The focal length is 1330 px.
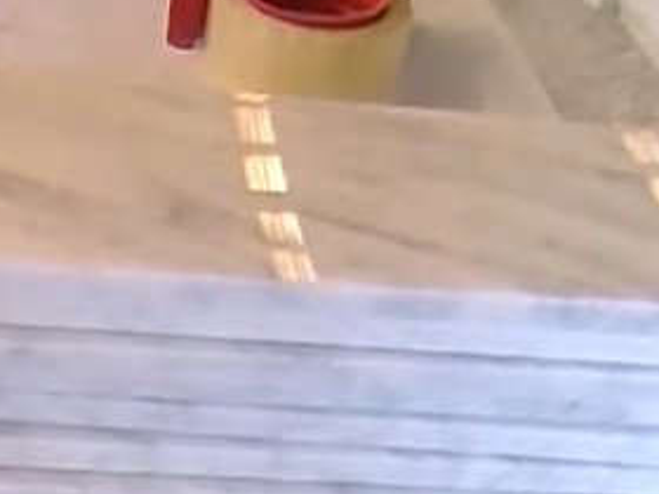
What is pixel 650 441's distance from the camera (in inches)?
14.92

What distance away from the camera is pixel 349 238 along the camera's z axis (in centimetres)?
36.1

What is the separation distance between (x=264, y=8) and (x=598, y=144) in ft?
0.90

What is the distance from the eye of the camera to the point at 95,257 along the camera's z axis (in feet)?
1.08

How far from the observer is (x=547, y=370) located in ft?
1.20

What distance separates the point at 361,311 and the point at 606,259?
7.5 centimetres

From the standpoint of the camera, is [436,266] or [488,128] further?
[488,128]

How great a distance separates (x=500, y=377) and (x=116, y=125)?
0.13 meters

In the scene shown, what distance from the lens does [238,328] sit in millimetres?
342

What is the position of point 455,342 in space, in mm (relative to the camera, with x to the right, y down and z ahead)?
(33, 25, 355)

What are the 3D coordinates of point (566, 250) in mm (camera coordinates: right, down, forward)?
(65, 1, 372)

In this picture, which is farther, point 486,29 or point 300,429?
point 486,29

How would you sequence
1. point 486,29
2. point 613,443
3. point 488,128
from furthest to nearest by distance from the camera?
point 486,29 > point 488,128 > point 613,443

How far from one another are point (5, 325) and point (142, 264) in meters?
0.04

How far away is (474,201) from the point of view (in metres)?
0.39

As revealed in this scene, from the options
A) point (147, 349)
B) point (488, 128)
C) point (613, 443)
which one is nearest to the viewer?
point (147, 349)

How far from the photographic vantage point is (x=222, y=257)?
0.34m

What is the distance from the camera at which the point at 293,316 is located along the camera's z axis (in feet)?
1.13

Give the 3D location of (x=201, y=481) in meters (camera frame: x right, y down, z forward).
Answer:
(-0.034, 0.063, 0.356)

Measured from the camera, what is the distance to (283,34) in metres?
0.65

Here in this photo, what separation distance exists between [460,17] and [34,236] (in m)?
0.50

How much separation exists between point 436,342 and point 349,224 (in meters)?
0.04

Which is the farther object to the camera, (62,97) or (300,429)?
(62,97)
